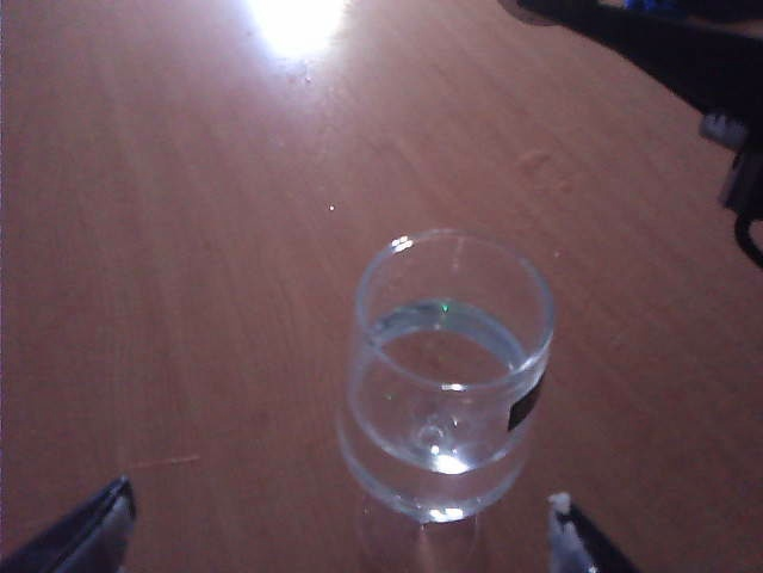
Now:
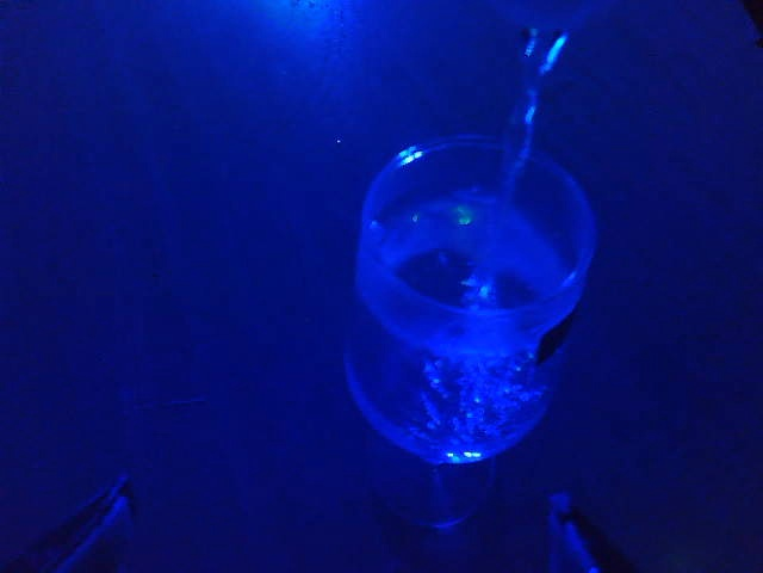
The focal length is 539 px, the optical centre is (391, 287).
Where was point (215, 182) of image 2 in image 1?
[214, 246]
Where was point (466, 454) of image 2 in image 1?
[449, 512]
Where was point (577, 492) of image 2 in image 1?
hidden
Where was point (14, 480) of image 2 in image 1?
[12, 537]
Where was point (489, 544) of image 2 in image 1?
out of view
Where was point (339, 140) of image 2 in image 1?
[332, 207]
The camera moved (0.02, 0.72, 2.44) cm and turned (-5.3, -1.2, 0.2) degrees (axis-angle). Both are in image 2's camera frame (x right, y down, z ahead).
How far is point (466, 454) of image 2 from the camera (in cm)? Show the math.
Match in image 1: (449, 512)
Lens distortion: small
With the camera's turn undone = (449, 512) rotated by (5.3, 1.2, -0.2) degrees = (459, 456)
Disparity in x = 459 − 466 = -7 px, too small to triangulate
Depth ≈ 18.2 cm
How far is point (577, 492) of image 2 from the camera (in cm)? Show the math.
Match in image 1: hidden, so can't triangulate
Depth ≈ 31.0 cm
